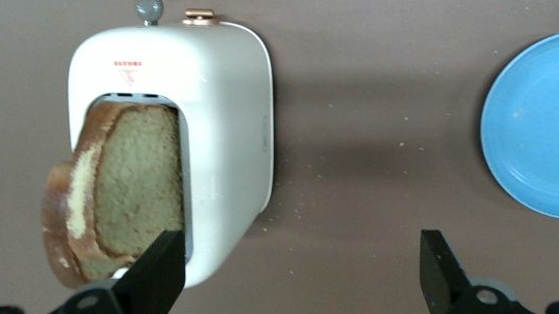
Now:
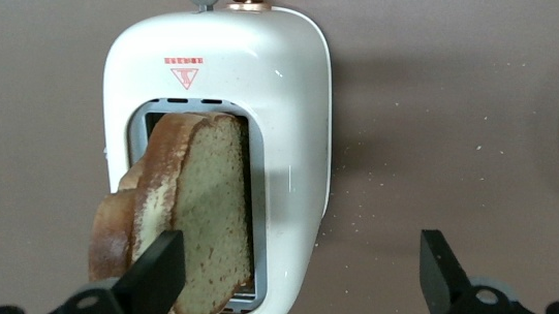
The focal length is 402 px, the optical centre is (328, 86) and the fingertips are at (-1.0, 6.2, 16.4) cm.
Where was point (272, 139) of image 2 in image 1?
[195, 127]
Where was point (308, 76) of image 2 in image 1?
[234, 79]
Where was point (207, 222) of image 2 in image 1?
[133, 184]
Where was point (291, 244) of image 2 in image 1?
[215, 213]
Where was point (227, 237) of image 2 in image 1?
[157, 201]
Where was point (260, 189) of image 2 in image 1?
[187, 166]
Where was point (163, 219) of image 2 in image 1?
[89, 173]
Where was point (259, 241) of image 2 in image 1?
[188, 209]
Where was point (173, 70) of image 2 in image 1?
[120, 71]
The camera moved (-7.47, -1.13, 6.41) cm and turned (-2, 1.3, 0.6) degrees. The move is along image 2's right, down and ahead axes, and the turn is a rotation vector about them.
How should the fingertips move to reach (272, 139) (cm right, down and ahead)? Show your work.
In image 1: (195, 127)
Lens distortion: small
With the camera's turn undone = (195, 127) rotated by (2, -1.3, -0.6) degrees = (186, 115)
Shift in x = 186 - 272 = -86 px
Pixels from centre = 186 - 328 = -142 px
Depth = (focal length * move right - pixels from centre * move ahead) / shift = (402 * (-7.47) - (-142) * 6.41) / (-86) = (-3002.94 - (-910.22)) / (-86) = -2092.72 / (-86) = 24.3 cm
Right of the camera = (x - centre x) * depth / focal length = (272 - 328) * 24.3 / 402 = -3.4 cm
Down from the camera = (y - centre y) * depth / focal length = (139 - 86) * 24.3 / 402 = 3.2 cm
From the fingertips = (right, down, depth) - fingertips = (-3.4, 3.2, 24.3) - (-1.0, 6.2, 16.4) = (-2.4, -3.0, 7.9) cm
Would the fingertips close on that exact spot? no
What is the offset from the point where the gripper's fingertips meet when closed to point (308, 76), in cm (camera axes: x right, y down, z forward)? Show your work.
In image 1: (234, 79)
Lens distortion: small
With the camera's turn undone = (234, 79) rotated by (2, -1.3, -0.6) degrees = (224, 66)
Shift in x = 224 - 308 = -84 px
Pixels from centre = 224 - 328 = -104 px
Depth = (focal length * move right - pixels from centre * move ahead) / shift = (402 * (-7.47) - (-104) * 6.41) / (-84) = (-3002.94 - (-666.64)) / (-84) = -2336.3 / (-84) = 27.8 cm
Right of the camera = (x - centre x) * depth / focal length = (308 - 328) * 27.8 / 402 = -1.4 cm
Down from the camera = (y - centre y) * depth / focal length = (76 - 86) * 27.8 / 402 = -0.7 cm
From the fingertips = (right, down, depth) - fingertips = (-1.4, -0.7, 27.8) - (-1.0, 6.2, 16.4) = (-0.4, -6.9, 11.4) cm
Would the fingertips close on that exact spot? no
